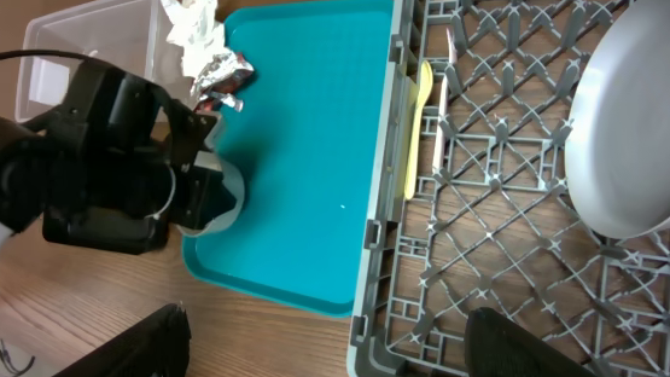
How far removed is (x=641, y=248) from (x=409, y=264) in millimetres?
221

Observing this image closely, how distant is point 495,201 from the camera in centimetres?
42.9

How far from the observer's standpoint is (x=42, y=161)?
0.892 feet

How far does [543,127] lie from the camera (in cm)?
40.8

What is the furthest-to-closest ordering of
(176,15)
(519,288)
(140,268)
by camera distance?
1. (140,268)
2. (176,15)
3. (519,288)

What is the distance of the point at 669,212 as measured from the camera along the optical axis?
263 millimetres

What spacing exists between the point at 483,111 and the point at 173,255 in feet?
1.63

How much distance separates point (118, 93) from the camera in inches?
12.55

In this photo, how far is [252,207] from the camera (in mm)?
562

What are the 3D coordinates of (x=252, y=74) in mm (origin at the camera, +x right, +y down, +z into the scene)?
(-123, -171, 582)

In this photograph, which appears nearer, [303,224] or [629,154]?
[629,154]

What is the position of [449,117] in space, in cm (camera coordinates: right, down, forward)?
(12.4, -7.6, 42.4)

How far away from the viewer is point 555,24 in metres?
0.42

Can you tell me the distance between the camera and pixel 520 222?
0.42 m

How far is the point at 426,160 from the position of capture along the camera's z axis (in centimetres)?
46.3

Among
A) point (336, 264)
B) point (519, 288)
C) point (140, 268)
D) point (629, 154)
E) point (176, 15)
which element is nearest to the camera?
point (629, 154)

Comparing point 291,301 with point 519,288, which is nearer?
point 519,288

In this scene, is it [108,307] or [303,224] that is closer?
[303,224]

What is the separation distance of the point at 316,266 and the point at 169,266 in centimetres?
26.2

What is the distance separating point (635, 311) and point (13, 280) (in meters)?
1.02

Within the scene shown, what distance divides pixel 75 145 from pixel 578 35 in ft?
1.59

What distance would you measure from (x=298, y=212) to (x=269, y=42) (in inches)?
10.12

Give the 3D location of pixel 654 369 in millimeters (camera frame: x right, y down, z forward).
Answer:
(290, 164, 361)
